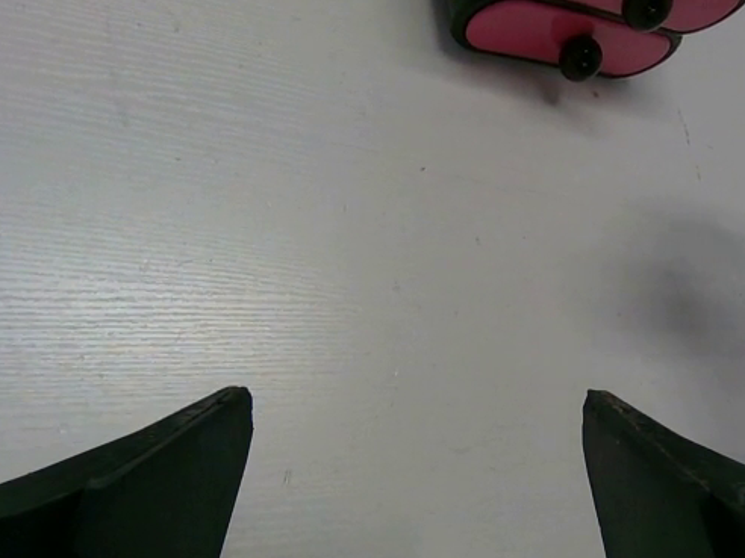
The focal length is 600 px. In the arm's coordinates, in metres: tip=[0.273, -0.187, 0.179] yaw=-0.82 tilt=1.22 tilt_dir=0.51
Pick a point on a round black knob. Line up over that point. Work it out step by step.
Round black knob: at (579, 61)
Spot straight below the gripper: (241, 445)
Error right in the picture ≈ 0.191 m
Error up in the picture ≈ 0.265 m
Picture right, in the arm's axes = (cos(yaw), sin(yaw)) = (cos(-0.82), sin(-0.82)) = (0.682, -0.731)
Picture up, in the arm's axes = (-sin(yaw), cos(yaw)) = (0.731, 0.682)
Move = error right · picture right + error up · picture up = 0.191 · (0.682, -0.731) + 0.265 · (0.731, 0.682) = (0.324, 0.041) m
New position = tip + move = (0.273, -0.187) + (0.324, 0.041) = (0.597, -0.146) m
Distance to move = √(0.324² + 0.041²) = 0.327 m
Lined up already (within 0.02 m)? 0.327 ≥ 0.02, so no
